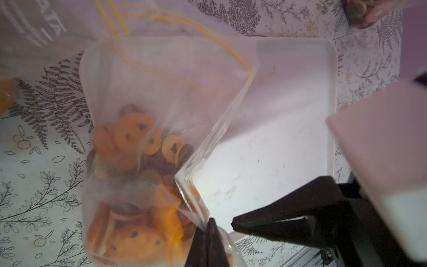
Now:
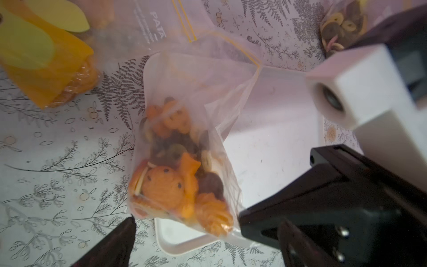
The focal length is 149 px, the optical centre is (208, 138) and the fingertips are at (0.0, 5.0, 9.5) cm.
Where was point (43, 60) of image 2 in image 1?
out of view
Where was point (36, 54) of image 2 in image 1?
out of view
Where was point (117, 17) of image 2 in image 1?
out of view
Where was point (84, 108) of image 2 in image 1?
[7, 138]
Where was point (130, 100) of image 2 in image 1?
[74, 116]
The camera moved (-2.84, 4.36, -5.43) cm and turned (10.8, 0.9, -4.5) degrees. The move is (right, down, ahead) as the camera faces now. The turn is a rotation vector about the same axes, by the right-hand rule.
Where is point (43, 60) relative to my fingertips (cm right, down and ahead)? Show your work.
Same point in image 1: out of view, so can't triangulate
Estimated depth ≈ 13.7 cm
Right of the camera ≈ -15.2 cm
Down from the camera ≈ -6.8 cm
Offset = (right, down, depth) - fingertips = (-15.2, -6.8, 13.7) - (0.0, 5.0, 9.5) = (-15.2, -11.8, 4.2) cm
Between the fingers? no
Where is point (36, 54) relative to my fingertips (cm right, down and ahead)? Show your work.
Same point in image 1: out of view, so can't triangulate
Estimated depth ≈ 13.2 cm
Right of the camera ≈ -15.2 cm
Down from the camera ≈ -7.0 cm
Offset = (right, down, depth) - fingertips = (-15.2, -7.0, 13.2) - (0.0, 5.0, 9.5) = (-15.2, -12.0, 3.7) cm
Between the fingers? no
